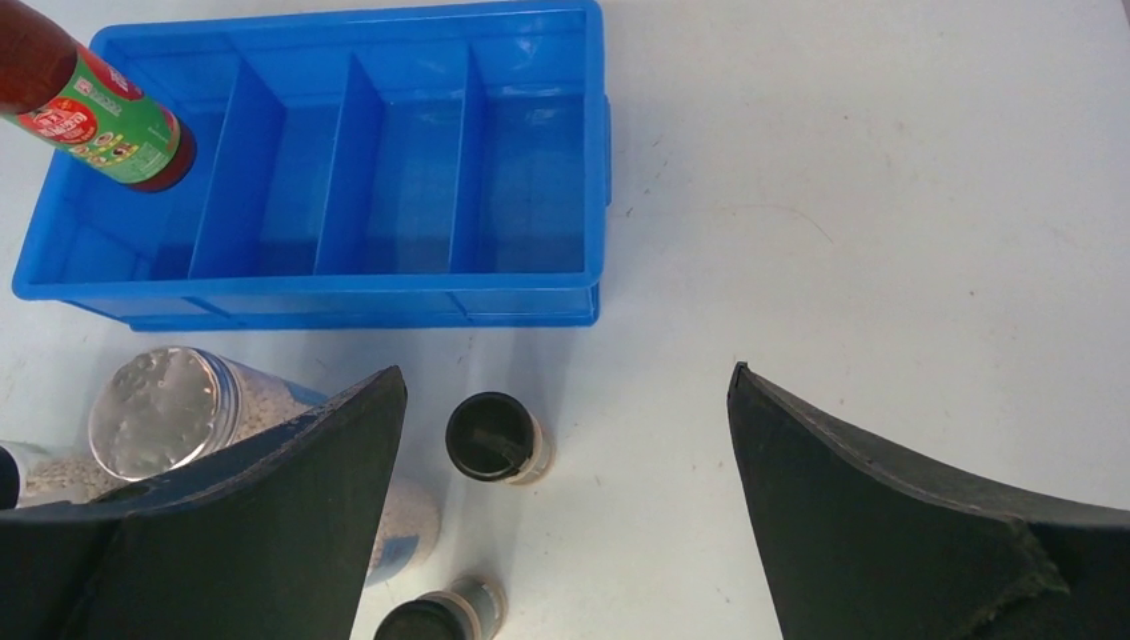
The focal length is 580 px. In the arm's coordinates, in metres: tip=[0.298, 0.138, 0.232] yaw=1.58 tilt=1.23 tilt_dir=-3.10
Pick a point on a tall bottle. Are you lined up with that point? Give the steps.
Tall bottle: pixel (72, 100)
Going straight down, the gripper lands at: (602, 463)
Gap right in the image ≈ -0.254 m
Gap up in the image ≈ 0.164 m
Image right, in the arm's axes = (cos(yaw), sin(yaw)) = (cos(1.58), sin(1.58)) = (-0.009, 1.000)
Image up, in the arm's axes = (-sin(yaw), cos(yaw)) = (-1.000, -0.009)
Move = gap right × image right + gap up × image up = -0.254 × (-0.009, 1.000) + 0.164 × (-1.000, -0.009) = (-0.162, -0.255) m
New position = tip + move = (0.298, 0.138) + (-0.162, -0.255) = (0.136, -0.117) m
Length of the move = √((-0.162)² + (-0.255)²) = 0.302 m
Lined up (within 0.02 m)? 0.302 ≥ 0.02, so no
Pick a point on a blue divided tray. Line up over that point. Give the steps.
Blue divided tray: pixel (389, 199)
Going straight down, the gripper lands at: (602, 463)
Gap right in the image ≈ -0.153 m
Gap up in the image ≈ 0.190 m
Image right, in the arm's axes = (cos(yaw), sin(yaw)) = (cos(1.58), sin(1.58)) = (-0.009, 1.000)
Image up, in the arm's axes = (-sin(yaw), cos(yaw)) = (-1.000, -0.009)
Move = gap right × image right + gap up × image up = -0.153 × (-0.009, 1.000) + 0.190 × (-1.000, -0.009) = (-0.189, -0.155) m
New position = tip + move = (0.298, 0.138) + (-0.189, -0.155) = (0.109, -0.017) m
Length of the move = √((-0.189)² + (-0.155)²) = 0.244 m
Lined up to begin with (within 0.02 m)? 0.244 ≥ 0.02, so no
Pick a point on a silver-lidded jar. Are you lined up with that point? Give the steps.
Silver-lidded jar: pixel (181, 403)
Going straight down, the gripper lands at: (602, 463)
Gap right in the image ≈ -0.166 m
Gap up in the image ≈ 0.012 m
Image right, in the arm's axes = (cos(yaw), sin(yaw)) = (cos(1.58), sin(1.58)) = (-0.009, 1.000)
Image up, in the arm's axes = (-sin(yaw), cos(yaw)) = (-1.000, -0.009)
Move = gap right × image right + gap up × image up = -0.166 × (-0.009, 1.000) + 0.012 × (-1.000, -0.009) = (-0.011, -0.166) m
New position = tip + move = (0.298, 0.138) + (-0.011, -0.166) = (0.287, -0.028) m
Length of the move = √((-0.011)² + (-0.166)²) = 0.166 m
Lined up (within 0.02 m)? 0.166 ≥ 0.02, so no
